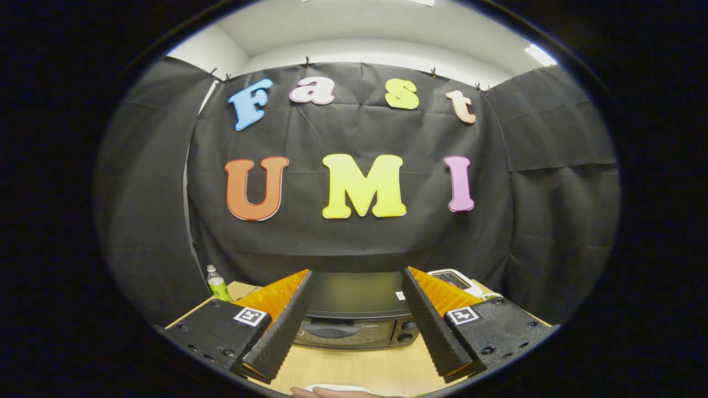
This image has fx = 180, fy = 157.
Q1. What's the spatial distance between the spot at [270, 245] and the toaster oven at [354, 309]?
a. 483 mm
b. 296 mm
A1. a

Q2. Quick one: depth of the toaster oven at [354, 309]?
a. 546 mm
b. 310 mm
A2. b

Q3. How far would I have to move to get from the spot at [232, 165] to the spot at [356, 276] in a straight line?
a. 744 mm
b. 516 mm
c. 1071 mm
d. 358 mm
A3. a

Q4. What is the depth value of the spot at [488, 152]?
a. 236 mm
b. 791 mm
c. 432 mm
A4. b

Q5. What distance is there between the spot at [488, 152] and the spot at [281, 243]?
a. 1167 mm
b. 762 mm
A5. a

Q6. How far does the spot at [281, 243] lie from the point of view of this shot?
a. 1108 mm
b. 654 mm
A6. b

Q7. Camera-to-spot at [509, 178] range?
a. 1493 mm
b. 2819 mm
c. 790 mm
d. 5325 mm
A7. c

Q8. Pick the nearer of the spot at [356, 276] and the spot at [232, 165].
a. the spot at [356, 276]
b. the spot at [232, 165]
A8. a

